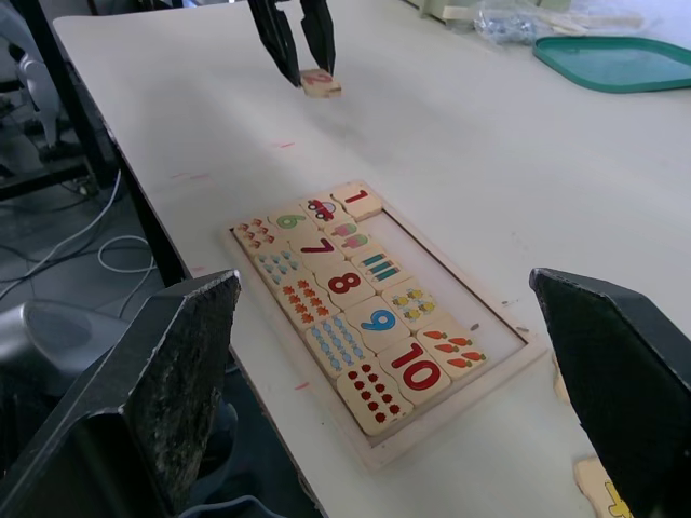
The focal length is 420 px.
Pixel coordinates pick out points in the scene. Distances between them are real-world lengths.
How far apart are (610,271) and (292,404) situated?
0.775 ft

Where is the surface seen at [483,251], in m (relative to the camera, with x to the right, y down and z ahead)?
(0.099, -0.005, 0.301)

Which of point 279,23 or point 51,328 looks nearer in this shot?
point 279,23

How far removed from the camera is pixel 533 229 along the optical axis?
0.321 meters

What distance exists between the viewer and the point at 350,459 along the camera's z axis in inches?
7.71

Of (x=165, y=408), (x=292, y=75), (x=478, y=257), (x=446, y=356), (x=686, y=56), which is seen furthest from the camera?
(x=686, y=56)

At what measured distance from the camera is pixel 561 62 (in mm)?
574

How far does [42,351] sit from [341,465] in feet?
1.002

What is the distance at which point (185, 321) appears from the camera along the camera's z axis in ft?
0.238

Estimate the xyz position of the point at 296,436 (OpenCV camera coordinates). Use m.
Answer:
(-0.023, 0.085, 0.203)

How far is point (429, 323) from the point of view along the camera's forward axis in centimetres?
25.0

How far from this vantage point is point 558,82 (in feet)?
1.746

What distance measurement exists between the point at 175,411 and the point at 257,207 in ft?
0.895

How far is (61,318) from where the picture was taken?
395 millimetres

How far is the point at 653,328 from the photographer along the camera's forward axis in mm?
65

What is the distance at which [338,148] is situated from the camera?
1.297 ft

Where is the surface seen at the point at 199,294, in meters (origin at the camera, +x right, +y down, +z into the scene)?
(-0.028, 0.007, 0.081)

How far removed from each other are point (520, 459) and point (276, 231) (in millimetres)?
204

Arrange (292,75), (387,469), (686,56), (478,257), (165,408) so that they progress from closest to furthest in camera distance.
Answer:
1. (165,408)
2. (387,469)
3. (478,257)
4. (292,75)
5. (686,56)

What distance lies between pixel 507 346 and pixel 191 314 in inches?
8.34

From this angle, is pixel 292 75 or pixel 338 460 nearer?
pixel 338 460

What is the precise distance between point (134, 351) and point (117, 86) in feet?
1.693
